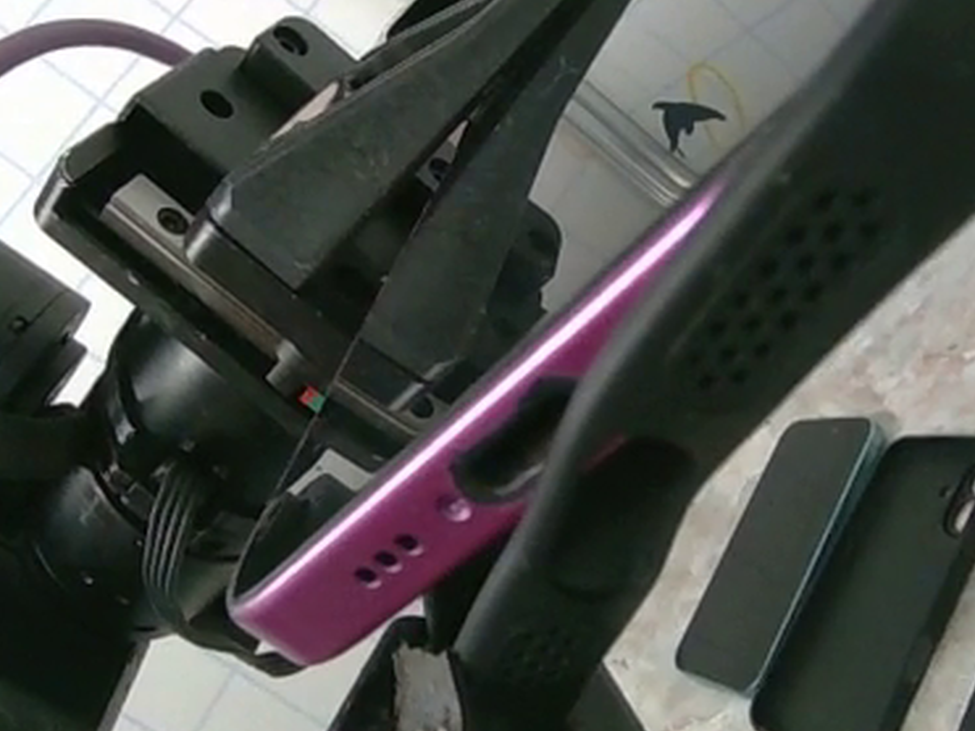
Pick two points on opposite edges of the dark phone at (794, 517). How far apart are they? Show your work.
True size ≈ 14.4 cm
Edges: (712, 682), (844, 419)
Apparent size = √((844 - 712)² + (682 - 419)²) = 294 px
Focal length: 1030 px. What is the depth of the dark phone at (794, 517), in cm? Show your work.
Depth = focal length × true size / apparent size = 1030 × 14.4 / 294 = 50.4 cm
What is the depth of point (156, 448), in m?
0.20
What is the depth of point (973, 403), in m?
0.46
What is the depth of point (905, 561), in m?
0.43
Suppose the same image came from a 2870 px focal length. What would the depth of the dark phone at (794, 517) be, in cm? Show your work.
Depth = focal length × true size / apparent size = 2870 × 14.4 / 294 = 140.6 cm
